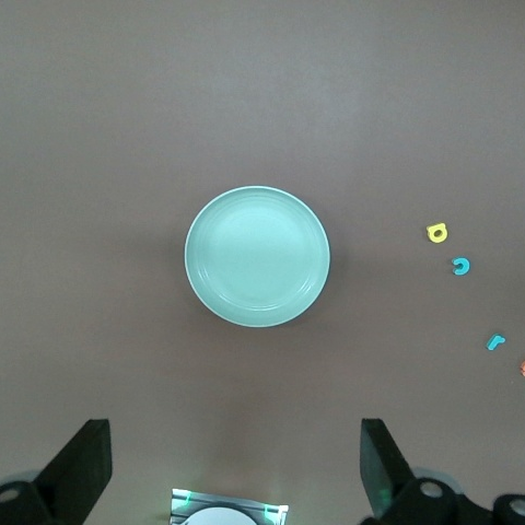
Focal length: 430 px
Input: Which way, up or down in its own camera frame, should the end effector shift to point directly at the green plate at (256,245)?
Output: up
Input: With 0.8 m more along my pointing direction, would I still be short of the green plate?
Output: no
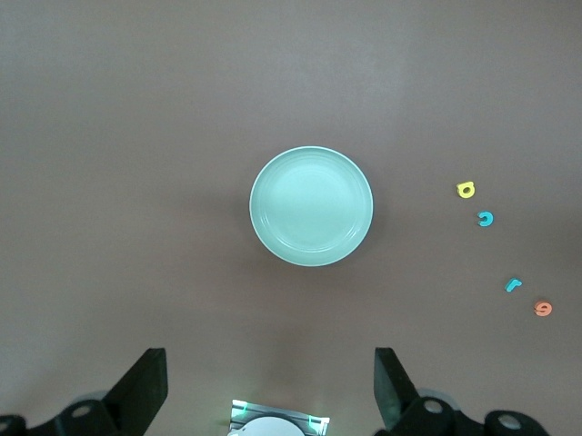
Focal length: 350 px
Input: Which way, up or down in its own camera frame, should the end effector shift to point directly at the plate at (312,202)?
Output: up
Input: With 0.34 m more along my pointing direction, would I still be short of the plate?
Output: yes
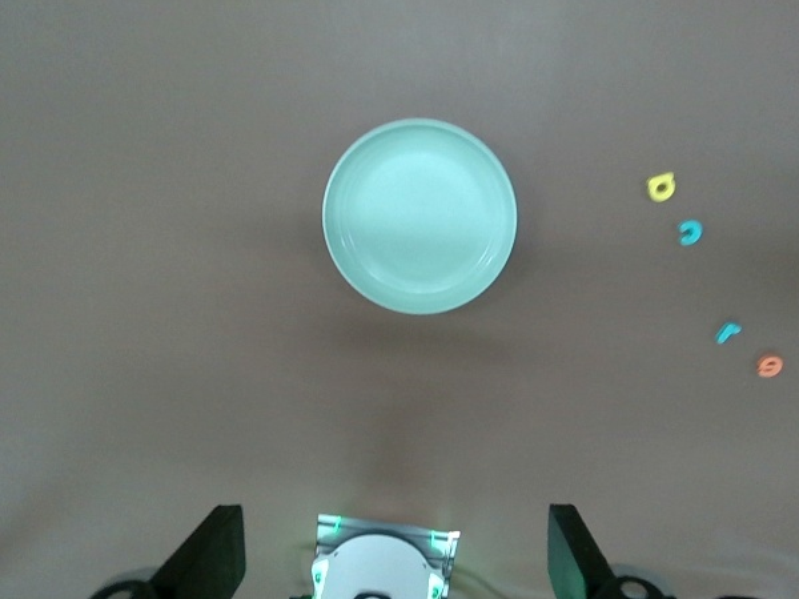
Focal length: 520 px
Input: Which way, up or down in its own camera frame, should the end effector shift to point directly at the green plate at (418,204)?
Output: up
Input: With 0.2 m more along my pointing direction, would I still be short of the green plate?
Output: yes
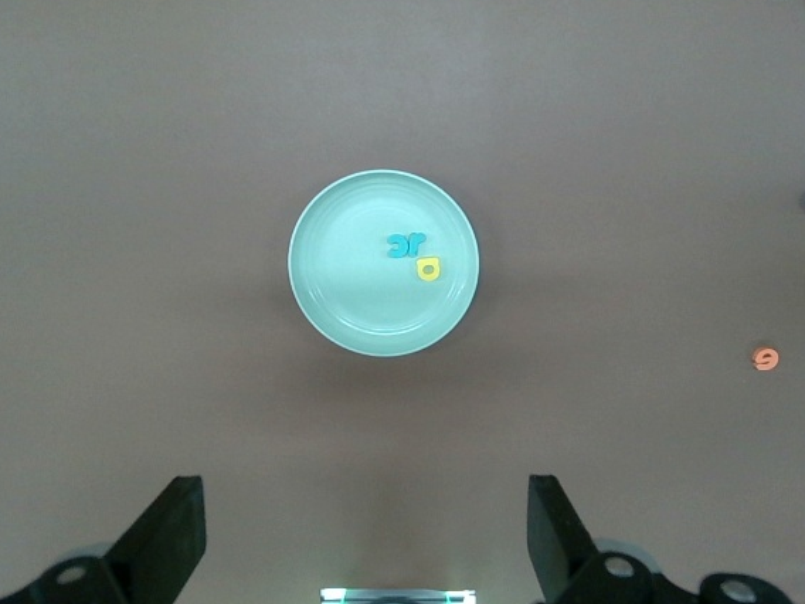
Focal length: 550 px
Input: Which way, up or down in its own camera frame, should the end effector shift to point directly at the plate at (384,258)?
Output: up
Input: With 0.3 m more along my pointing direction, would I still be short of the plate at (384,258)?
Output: yes
